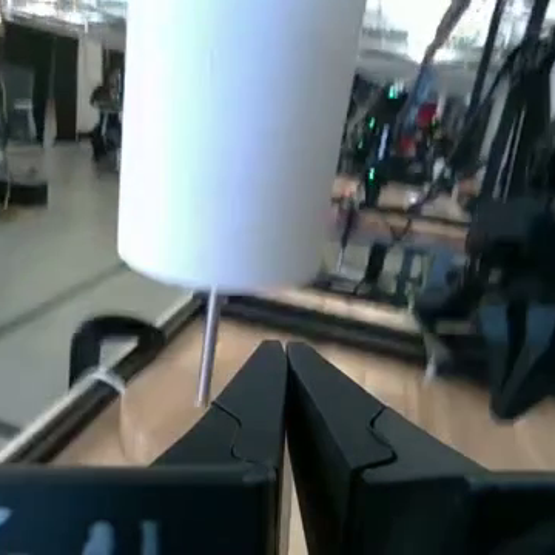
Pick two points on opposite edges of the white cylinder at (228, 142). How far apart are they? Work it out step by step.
Actual size ≈ 14.5 cm
Edges: (123, 138), (337, 148)
Size in the image = √((337 − 123)² + (148 − 138)²) = 214 px
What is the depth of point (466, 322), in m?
0.382
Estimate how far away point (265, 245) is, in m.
0.333
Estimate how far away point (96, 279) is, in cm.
332.5
